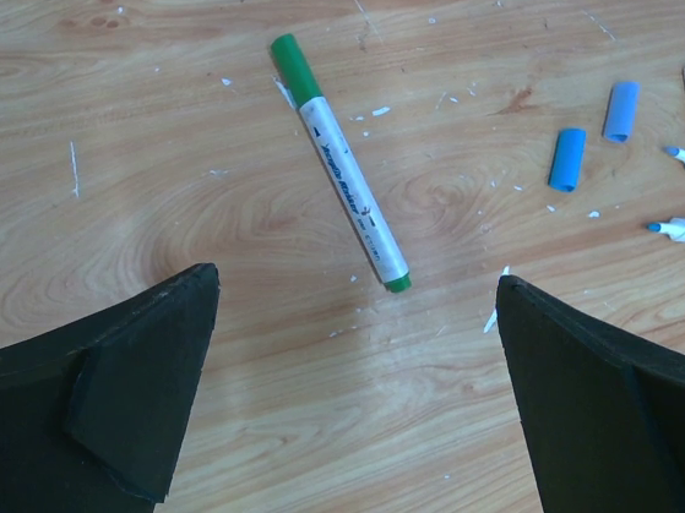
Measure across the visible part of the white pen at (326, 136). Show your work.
Actual size ~ 12.2 cm
Edges: (279, 38), (402, 290)
Apparent size = sqrt((402 - 279)**2 + (290 - 38)**2) = 280 px
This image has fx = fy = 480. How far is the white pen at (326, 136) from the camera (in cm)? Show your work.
Depth = focal length * actual size / apparent size = 480 * 12.2 / 280 = 20.9 cm
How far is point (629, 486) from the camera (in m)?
0.08
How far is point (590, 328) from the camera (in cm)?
9.8
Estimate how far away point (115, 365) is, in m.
0.09
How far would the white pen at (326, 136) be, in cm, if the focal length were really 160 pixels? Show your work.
Depth = focal length * actual size / apparent size = 160 * 12.2 / 280 = 7.0 cm
